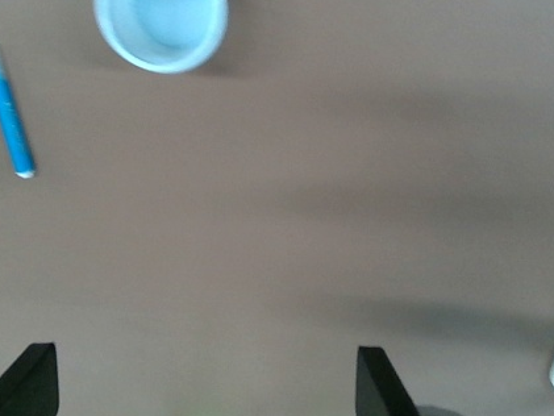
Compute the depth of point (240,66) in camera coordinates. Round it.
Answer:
Somewhere near 18 in.
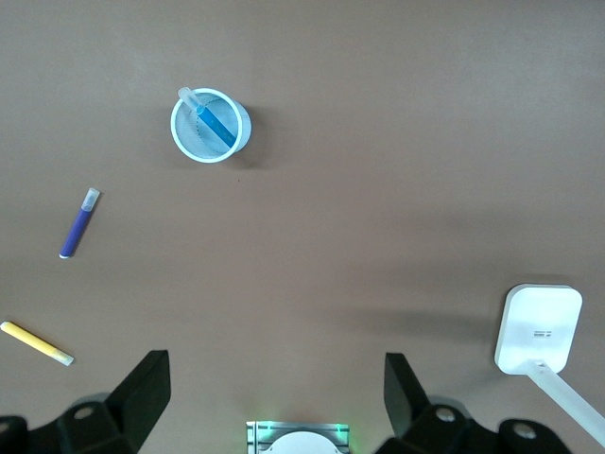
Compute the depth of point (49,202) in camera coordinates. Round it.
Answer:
Somewhere near 23 in.
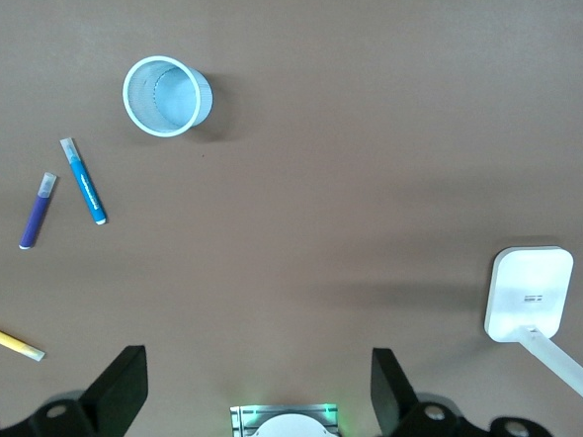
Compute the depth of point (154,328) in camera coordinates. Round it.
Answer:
Somewhere near 25 in.
